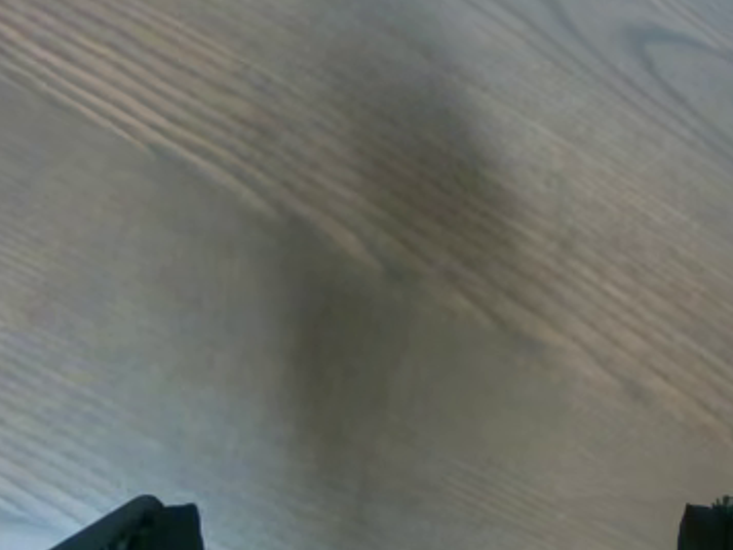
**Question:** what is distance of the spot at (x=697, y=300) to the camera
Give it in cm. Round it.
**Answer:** 41 cm

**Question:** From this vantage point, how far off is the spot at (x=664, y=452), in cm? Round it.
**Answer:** 38 cm

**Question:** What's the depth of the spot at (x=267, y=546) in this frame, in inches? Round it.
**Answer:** 13 in

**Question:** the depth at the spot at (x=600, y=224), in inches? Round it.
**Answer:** 16 in

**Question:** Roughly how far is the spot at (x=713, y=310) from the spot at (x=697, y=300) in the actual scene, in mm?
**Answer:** 13 mm

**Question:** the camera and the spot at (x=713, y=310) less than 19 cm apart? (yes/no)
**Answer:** no

